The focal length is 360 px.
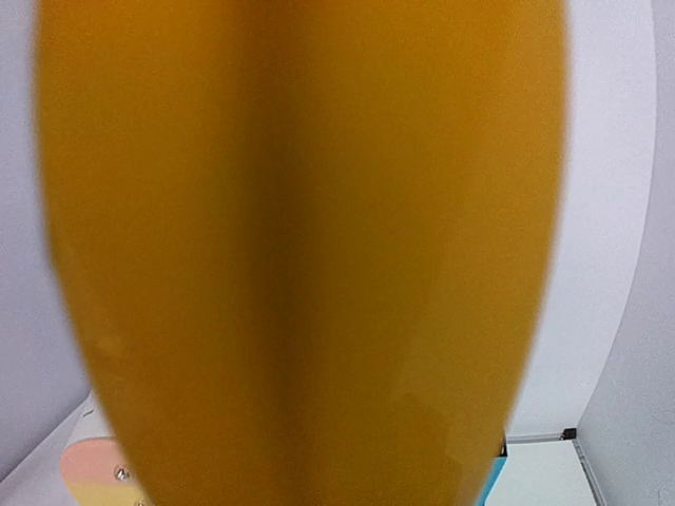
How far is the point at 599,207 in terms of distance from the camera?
1.552 ft

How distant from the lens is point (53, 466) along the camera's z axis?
489 millimetres

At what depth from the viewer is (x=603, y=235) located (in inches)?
19.09

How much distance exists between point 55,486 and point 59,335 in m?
0.342

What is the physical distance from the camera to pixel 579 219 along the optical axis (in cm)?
48.6

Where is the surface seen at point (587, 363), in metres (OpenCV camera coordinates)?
(0.500, 0.212, 0.559)

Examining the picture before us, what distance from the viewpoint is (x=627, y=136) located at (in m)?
0.427

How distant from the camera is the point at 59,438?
1.849 ft

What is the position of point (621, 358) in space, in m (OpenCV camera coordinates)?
(0.540, 0.195, 0.502)

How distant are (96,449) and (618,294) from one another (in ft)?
2.720

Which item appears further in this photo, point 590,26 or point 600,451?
point 600,451

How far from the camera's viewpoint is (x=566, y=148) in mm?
457

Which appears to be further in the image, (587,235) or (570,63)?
(587,235)

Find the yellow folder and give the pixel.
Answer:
[307, 254]

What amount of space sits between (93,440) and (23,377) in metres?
0.425

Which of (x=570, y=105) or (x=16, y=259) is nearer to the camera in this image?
(x=570, y=105)

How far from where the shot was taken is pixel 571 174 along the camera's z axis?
0.468 metres
